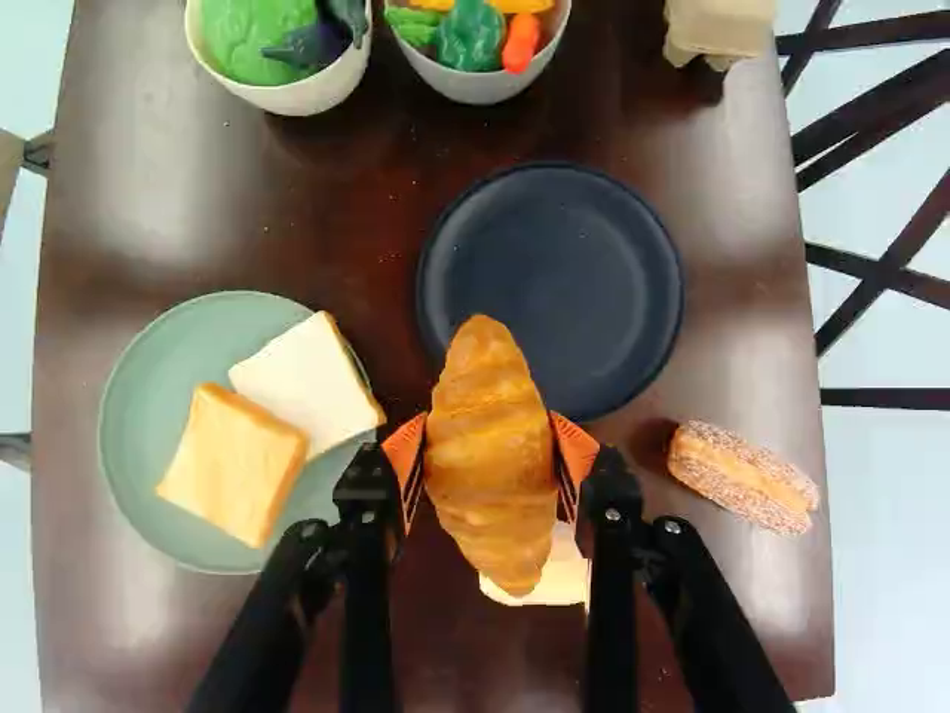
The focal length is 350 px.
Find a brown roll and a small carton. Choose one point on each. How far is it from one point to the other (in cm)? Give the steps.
Brown roll: at (742, 476), depth ~ 29.3 cm
Small carton: at (717, 27), depth ~ 32.1 cm
Difference across the image ~ 41.3 cm
Depth difference = 32.1 - 29.3 = 2.8 cm
Total distance = sqrt(difference across the image**2 + depth difference**2) = sqrt(41.3**2 + 2.8**2) = 41.4 cm
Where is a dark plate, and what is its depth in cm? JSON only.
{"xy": [572, 282], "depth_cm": 35.2}
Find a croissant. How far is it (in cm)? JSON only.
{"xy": [487, 498], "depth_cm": 15.4}
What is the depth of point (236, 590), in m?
0.331
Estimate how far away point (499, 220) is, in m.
0.351
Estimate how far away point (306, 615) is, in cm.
10.9
